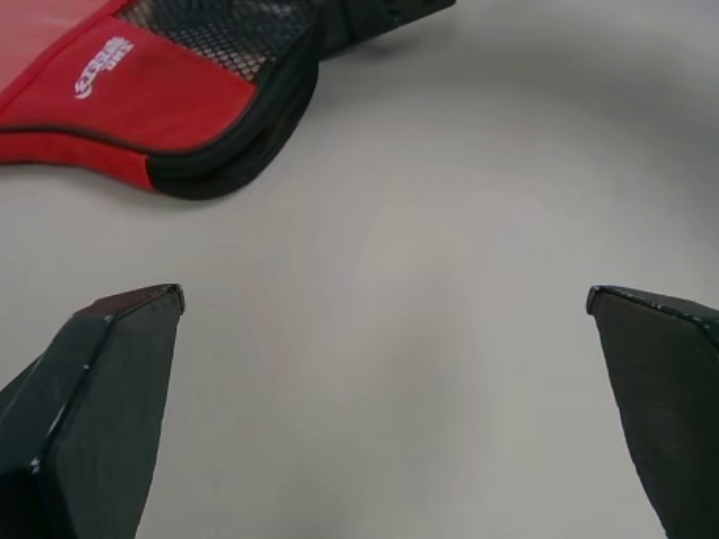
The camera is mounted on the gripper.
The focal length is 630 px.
Prompt: The case at <54, 60> is how far from the point at <180, 200>? Roughly is fine. Answer in a sentence.
Response: Measured point to point, the point at <180, 200> and the case at <54, 60> are 9 cm apart.

Prompt: The point at <67, 134> is how far from the point at <702, 350>? Roughly is fine. Answer in a sentence.
Response: Measured point to point, the point at <702, 350> and the point at <67, 134> are 24 cm apart.

Prompt: The point at <106, 202> is how far from the point at <238, 106>? Roughly is fine. Answer in a sentence.
Response: Measured point to point, the point at <238, 106> and the point at <106, 202> are 7 cm apart.

Prompt: The point at <74, 336> is how far from the point at <656, 446>? Roughly is fine. Answer in a sentence.
Response: Measured point to point, the point at <656, 446> and the point at <74, 336> are 8 cm apart.

Prompt: Depth estimate for the point at <180, 200>, please. Roughly is fine. Answer in a sentence.
Response: In camera coordinates, the point at <180, 200> has a depth of 25 cm.

Prompt: Which would the camera see as farther away: the point at <656, 446> or the case at <54, 60>? Answer in a sentence.
Response: Depth comparison of the point at <656, 446> and the case at <54, 60>: the farther is the case at <54, 60>.

